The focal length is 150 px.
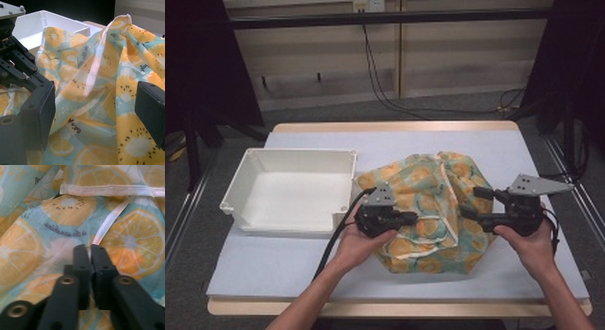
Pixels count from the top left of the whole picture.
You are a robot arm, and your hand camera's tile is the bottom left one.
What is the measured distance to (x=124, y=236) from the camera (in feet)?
0.426

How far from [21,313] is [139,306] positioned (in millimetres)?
43

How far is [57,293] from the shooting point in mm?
63

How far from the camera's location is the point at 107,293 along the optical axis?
0.078 m

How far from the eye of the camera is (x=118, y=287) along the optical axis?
0.065 meters

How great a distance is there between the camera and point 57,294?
6.2 cm

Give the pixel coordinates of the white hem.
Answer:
[106, 230]

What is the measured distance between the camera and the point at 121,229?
5.09 inches

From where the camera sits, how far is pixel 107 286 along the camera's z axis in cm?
7.7

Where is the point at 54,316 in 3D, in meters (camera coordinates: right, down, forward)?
(-0.010, 0.025, 0.053)

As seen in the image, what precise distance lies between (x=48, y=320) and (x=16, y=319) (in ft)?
0.037

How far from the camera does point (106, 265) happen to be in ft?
0.262

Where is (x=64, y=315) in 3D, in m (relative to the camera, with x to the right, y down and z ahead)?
(-0.006, 0.025, 0.054)
